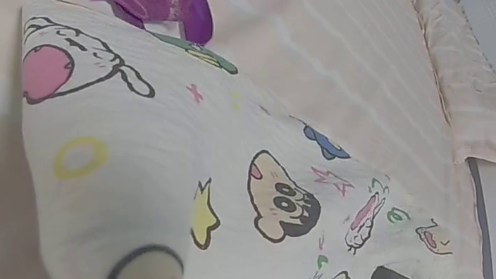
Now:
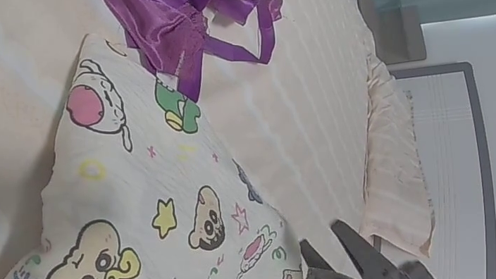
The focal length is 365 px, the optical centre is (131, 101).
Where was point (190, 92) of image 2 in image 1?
[200, 36]
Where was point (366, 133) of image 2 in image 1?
[426, 51]
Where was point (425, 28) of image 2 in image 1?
out of view
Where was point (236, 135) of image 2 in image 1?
[284, 82]
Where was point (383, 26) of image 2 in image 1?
out of view
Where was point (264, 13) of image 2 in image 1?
out of view
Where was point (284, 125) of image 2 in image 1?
[339, 58]
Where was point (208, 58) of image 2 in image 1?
out of view
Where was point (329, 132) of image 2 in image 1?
[390, 58]
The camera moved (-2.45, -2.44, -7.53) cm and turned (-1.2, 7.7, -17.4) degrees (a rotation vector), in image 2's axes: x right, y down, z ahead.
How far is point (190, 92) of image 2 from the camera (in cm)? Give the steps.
In image 1: (200, 36)
Lens distortion: small
Without the rotation = (200, 36) rotated by (1.2, -7.7, 17.4) degrees = (168, 45)
Disparity in y = 45 - 92 = -47 px
Pixels from centre = 45 - 101 = -56 px
Depth = (focal length * move down - pixels from centre * move ahead) / disparity = (365 * (-2.44) - (-56) * (-7.53)) / (-47) = (-890.6 - 421.68) / (-47) = -1312.28 / (-47) = 27.9 cm
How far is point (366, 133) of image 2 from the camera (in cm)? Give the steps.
In image 1: (426, 51)
Lens distortion: too large to triangulate
Depth: about 104.4 cm
